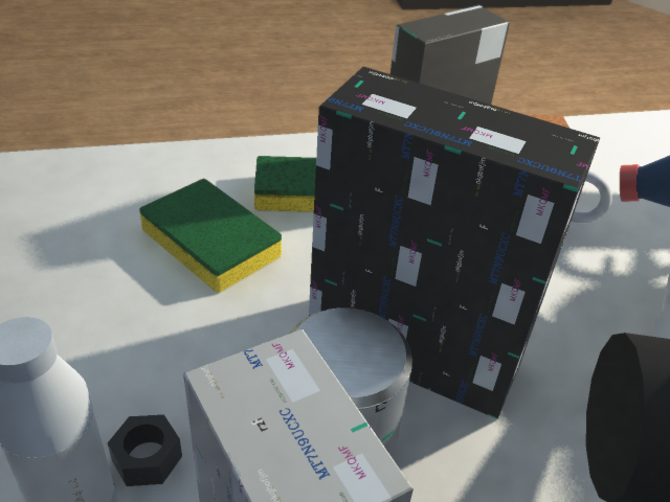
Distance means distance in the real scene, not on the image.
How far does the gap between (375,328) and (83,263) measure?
30.0 cm

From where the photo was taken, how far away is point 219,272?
572 millimetres

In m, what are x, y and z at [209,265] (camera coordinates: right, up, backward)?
(-0.099, -0.011, -0.576)

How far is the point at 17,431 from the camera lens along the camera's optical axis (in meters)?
0.35

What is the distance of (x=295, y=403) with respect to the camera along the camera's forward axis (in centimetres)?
31.5

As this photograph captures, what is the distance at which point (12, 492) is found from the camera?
450mm

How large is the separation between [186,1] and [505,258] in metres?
2.43

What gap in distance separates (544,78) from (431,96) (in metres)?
2.04

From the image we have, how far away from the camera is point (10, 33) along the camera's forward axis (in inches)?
91.27

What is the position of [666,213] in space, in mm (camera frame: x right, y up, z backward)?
(330, 37, -707)

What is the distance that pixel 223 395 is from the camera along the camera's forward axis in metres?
0.32

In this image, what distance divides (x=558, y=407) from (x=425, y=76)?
281 mm

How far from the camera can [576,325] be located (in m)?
0.58

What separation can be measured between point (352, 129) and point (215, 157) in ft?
1.11

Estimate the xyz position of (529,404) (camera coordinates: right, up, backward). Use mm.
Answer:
(142, -112, -522)

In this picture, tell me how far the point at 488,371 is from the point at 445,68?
26.1cm

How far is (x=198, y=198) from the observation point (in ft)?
2.10

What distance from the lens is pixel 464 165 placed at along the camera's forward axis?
39.9 centimetres
